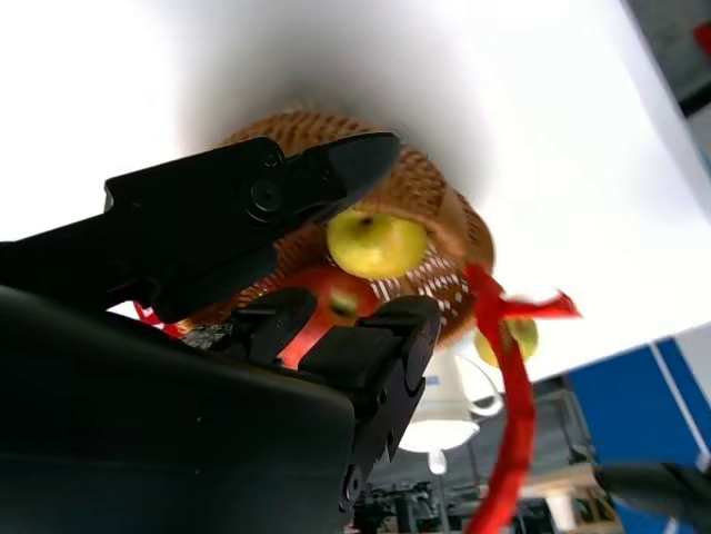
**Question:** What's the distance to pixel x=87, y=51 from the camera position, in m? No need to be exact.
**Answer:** I'd say 0.22 m.

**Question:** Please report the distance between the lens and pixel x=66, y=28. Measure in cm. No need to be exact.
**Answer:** That's 21 cm.

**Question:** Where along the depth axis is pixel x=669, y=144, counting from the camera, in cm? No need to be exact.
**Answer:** That's 33 cm.

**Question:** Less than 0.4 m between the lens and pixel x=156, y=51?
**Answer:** yes

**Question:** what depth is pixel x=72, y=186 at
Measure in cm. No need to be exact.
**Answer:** That's 31 cm.

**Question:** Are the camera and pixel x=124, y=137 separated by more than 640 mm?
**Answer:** no

